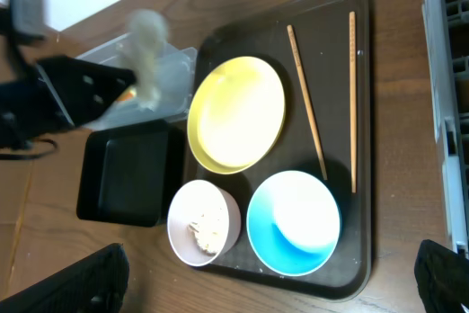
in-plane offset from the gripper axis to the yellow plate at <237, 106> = Left: 4.7 cm, then down: 4.3 cm
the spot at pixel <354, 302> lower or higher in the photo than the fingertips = Lower
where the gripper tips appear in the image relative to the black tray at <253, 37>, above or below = Below
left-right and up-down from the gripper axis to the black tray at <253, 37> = Left: 2.3 cm, then up: 5.7 cm
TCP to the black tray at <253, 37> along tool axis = 43.7 cm
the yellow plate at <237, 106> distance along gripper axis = 38.3 cm
